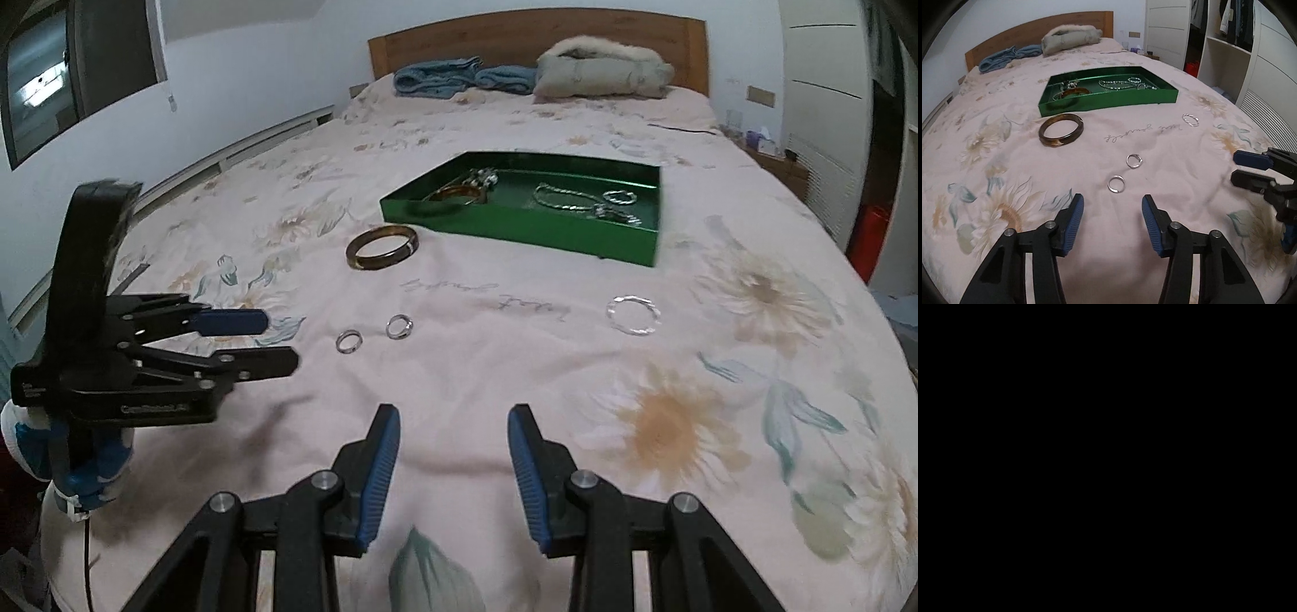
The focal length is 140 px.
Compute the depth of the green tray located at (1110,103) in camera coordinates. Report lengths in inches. 10.4 inches
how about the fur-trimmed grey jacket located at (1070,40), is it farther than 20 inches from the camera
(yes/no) Yes
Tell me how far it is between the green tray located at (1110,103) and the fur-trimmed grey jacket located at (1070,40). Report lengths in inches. 43.9 inches
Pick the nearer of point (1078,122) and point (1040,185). Point (1040,185)
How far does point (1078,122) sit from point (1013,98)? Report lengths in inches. 11.7 inches
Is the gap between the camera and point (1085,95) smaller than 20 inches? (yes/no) Yes
